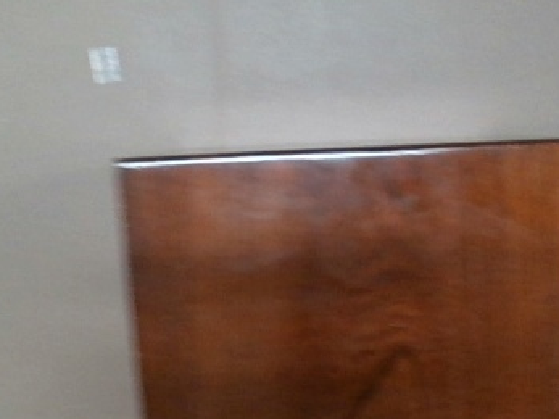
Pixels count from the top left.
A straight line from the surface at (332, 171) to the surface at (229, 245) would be 7.0 cm long.
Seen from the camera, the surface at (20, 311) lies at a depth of 57.3 cm.
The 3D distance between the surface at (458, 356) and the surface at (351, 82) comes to 27.2 cm.
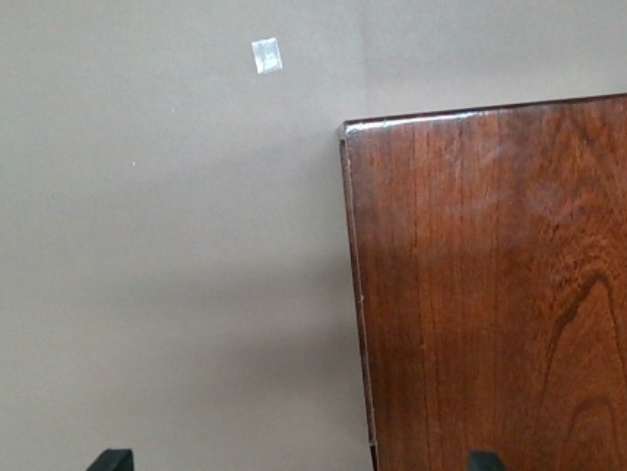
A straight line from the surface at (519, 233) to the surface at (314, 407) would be 33.0 cm long.
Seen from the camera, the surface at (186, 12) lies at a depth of 54.0 cm.
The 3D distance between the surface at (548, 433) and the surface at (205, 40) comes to 44.8 cm.
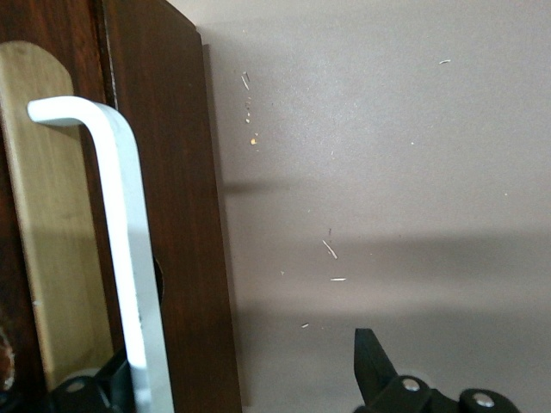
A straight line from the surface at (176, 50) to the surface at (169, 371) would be 19.4 cm long.
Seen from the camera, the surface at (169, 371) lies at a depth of 17.7 cm.
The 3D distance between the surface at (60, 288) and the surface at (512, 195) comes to 25.5 cm.
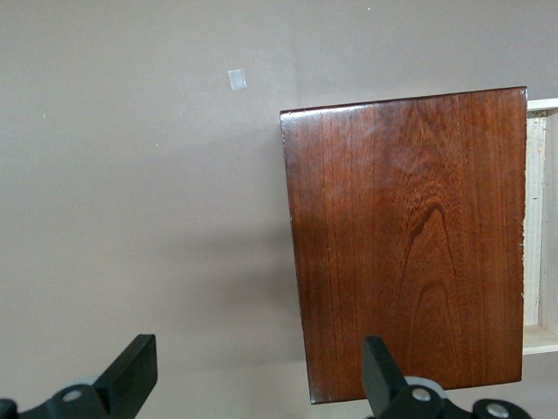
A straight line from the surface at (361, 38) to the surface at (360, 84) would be 6.9 cm long.
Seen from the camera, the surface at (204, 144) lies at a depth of 56.8 cm.
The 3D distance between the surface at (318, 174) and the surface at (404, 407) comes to 28.8 cm.
